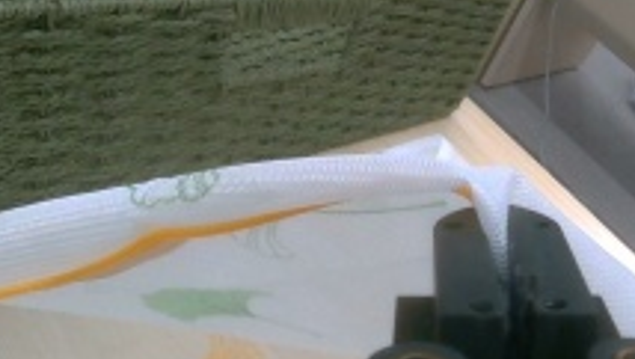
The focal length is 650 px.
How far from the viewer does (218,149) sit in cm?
37.2

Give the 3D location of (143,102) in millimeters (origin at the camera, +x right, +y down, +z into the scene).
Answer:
(-78, -35, 319)

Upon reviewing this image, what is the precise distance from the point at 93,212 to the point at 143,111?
0.149 metres

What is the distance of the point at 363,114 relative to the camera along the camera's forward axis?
1.418 ft

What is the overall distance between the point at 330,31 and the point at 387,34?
0.039m

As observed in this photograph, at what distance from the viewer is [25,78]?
10.97 inches

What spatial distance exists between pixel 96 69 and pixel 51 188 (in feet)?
0.213

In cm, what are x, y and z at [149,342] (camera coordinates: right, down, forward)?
(-7.4, 7.4, 30.4)

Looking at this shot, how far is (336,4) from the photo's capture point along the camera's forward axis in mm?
349

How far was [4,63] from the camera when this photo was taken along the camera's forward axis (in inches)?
10.66

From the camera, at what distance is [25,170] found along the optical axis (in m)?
0.307

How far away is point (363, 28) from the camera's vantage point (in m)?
0.375

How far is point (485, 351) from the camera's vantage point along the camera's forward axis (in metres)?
0.077

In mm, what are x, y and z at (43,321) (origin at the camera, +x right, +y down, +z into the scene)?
(-116, 62, 298)

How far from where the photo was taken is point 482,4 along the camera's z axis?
43.2 centimetres

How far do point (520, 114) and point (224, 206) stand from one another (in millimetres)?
1741

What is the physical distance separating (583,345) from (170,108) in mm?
282

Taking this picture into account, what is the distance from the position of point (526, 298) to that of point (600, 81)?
7.335ft
